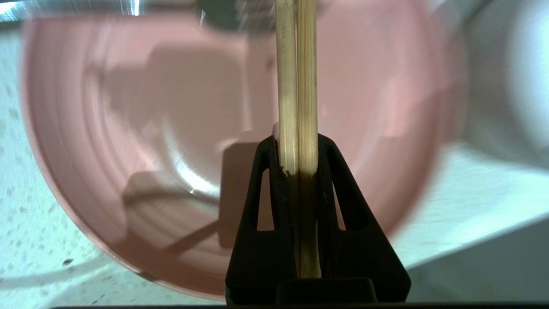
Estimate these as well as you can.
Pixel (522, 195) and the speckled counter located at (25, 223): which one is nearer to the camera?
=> the speckled counter located at (25, 223)
